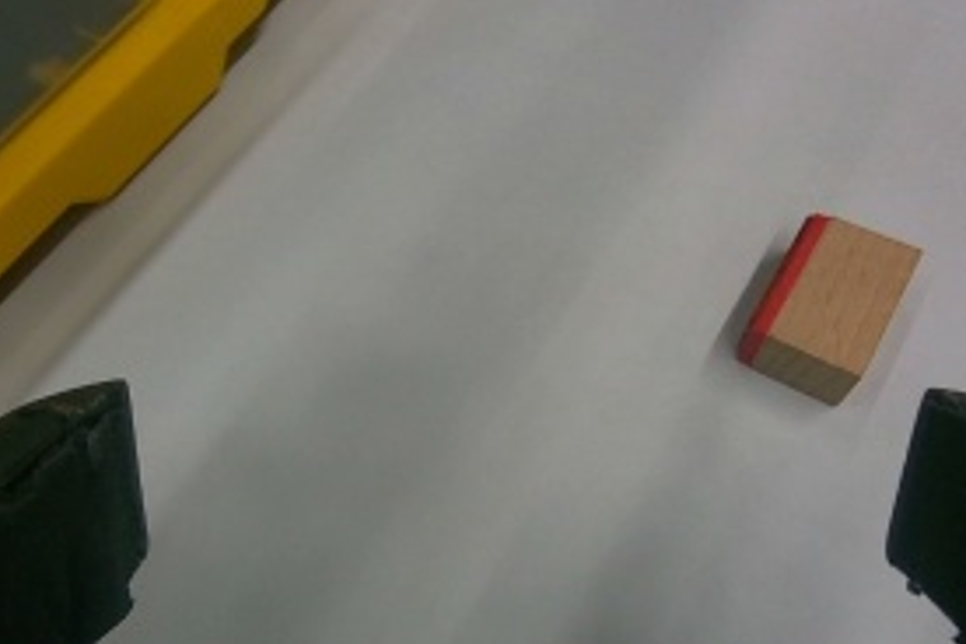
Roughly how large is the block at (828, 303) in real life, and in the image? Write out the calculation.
Physical size ≈ 3.8 cm
Edges: (787, 386), (866, 229)
Apparent size = √((866 - 787)² + (386 - 229)²) = 176 px
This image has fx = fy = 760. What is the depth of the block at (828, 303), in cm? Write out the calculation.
Depth = focal length × physical size / apparent size = 760 × 3.8 / 176 = 16.4 cm
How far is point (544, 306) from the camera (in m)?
0.183
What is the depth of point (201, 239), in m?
0.203
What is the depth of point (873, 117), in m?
0.196
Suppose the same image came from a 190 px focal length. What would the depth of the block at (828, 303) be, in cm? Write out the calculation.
Depth = focal length × physical size / apparent size = 190 × 3.8 / 176 = 4.1 cm
